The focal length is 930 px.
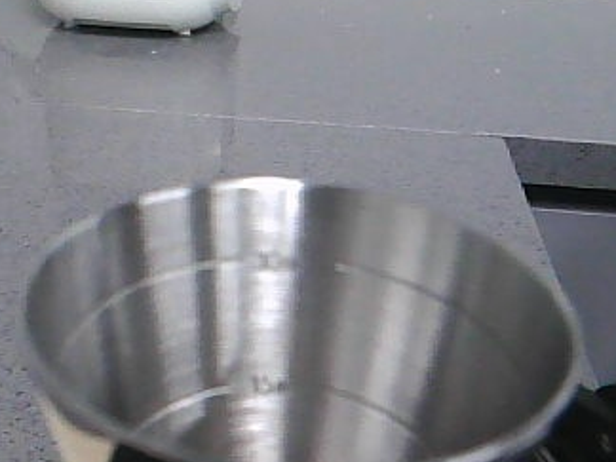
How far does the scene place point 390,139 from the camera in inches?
27.87

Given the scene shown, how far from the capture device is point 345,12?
1.055 m

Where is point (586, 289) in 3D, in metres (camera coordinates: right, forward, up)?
(0.236, 0.806, -0.050)

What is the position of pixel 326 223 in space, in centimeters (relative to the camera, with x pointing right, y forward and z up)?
(0.2, 10.9, 0.1)

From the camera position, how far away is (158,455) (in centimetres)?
6.5

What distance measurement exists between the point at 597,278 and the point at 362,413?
0.723 m

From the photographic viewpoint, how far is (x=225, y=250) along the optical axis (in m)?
0.109

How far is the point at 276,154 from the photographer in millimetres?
663

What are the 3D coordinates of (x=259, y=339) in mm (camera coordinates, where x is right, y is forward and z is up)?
(-6, 115, -13)

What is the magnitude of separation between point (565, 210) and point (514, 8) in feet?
1.459

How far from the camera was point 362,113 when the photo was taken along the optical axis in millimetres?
760

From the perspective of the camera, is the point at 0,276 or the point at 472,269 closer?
the point at 472,269

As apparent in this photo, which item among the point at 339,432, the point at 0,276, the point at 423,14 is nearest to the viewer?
the point at 339,432

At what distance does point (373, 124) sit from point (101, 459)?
0.676 metres

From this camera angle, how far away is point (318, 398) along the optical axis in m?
0.119

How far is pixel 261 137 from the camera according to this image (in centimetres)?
69.1

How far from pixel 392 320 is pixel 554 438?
20.0 cm

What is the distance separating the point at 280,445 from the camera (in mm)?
121

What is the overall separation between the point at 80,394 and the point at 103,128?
1.991 ft

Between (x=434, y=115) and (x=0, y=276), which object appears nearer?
(x=0, y=276)

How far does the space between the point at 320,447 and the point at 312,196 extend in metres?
0.034

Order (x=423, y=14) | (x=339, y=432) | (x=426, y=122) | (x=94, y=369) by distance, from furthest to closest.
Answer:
1. (x=423, y=14)
2. (x=426, y=122)
3. (x=339, y=432)
4. (x=94, y=369)
